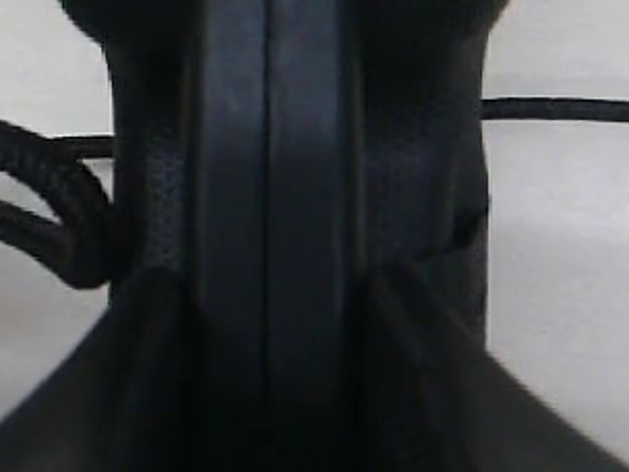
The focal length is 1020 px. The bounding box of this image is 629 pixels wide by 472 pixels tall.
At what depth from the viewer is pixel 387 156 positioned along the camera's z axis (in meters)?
0.131

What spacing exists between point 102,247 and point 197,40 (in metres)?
0.038

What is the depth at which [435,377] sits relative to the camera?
92 millimetres

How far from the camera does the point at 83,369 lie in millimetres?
92

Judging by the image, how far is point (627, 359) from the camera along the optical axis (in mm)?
323

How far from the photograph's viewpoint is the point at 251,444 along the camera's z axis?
4.40 inches

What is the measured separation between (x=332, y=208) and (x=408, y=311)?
0.014 m

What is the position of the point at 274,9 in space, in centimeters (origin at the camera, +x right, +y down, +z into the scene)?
(-0.4, -2.4, 10.9)

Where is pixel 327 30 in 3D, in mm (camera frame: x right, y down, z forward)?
(2, -22, 109)

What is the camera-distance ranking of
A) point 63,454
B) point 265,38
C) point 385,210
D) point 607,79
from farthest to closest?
point 607,79
point 385,210
point 265,38
point 63,454

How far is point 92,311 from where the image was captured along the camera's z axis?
341 mm

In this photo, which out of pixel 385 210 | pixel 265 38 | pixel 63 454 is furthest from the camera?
pixel 385 210

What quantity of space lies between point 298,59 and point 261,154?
0.011m

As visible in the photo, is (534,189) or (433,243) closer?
(433,243)

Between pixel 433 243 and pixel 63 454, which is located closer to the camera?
pixel 63 454

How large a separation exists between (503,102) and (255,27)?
0.749ft

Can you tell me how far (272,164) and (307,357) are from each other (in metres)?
0.021

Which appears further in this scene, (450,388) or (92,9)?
(92,9)

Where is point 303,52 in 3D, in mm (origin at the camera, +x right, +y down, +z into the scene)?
(-1, -20, 109)

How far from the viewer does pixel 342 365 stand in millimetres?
111

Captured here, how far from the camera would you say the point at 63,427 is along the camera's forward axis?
0.082m

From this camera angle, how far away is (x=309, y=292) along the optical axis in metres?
0.110
